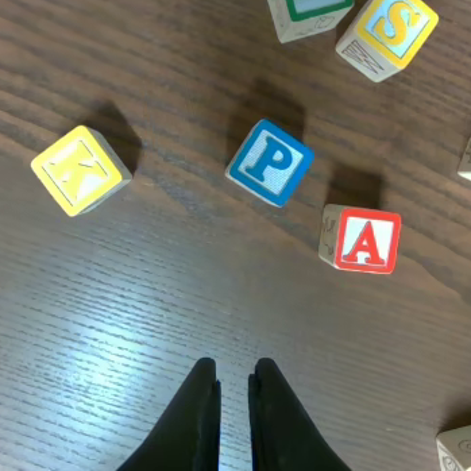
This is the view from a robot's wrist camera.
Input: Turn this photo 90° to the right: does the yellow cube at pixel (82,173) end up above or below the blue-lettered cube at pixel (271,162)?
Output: above
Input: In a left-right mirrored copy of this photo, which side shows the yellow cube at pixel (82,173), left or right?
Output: right
